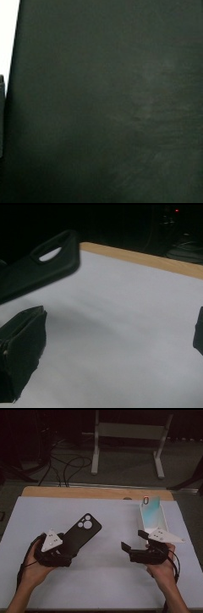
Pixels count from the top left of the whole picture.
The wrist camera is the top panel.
Tell me how far into the scene the spot at (202,141) sits, measured from the camera. Answer in cm.
9.0 centimeters from the camera.

Quick one: depth of the case seen at (109,90) (cm)?
I'd estimate 9.5 centimeters.

Distance of the spot at (101,83) from the lens (cm)?
The spot at (101,83) sits about 9.6 centimeters away.

Quick sanity check: the spot at (192,135) more than 20 centimeters out from the camera? True or false?
false

How far is the spot at (26,147) from where the picture was taken (cm)?
Approximately 9.1 centimeters.

Depth of the spot at (107,130) from the viewer (cm)?
Around 9.1 centimeters.

Is the camera more than 6 centimeters away from the spot at (77,167)? True or false?
true

What's the range from the camera to the spot at (55,115) (cm)?
About 9.3 centimeters from the camera.

